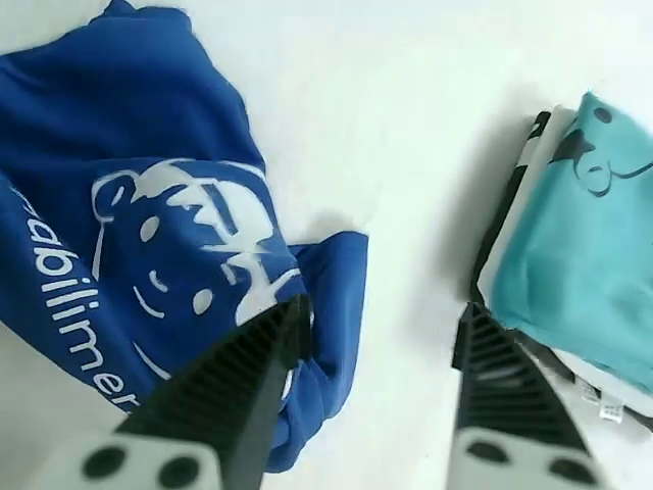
The spot at pixel <403, 296> appears at a camera distance of 0.274 meters.
The distance between the lens and the spot at pixel <469, 46> is 0.309 meters.
The spot at pixel <403, 296> and the spot at pixel <356, 311> sit about 0.040 meters from each other.
Taking depth into account, the spot at pixel <391, 115> and the spot at pixel <469, 46> are 0.079 meters apart.
The camera's distance to the spot at pixel <391, 115> is greater than its distance to the spot at pixel <237, 139> by 0.050 meters.
From the spot at pixel <354, 173> to the spot at pixel <565, 165> it is 0.116 meters.
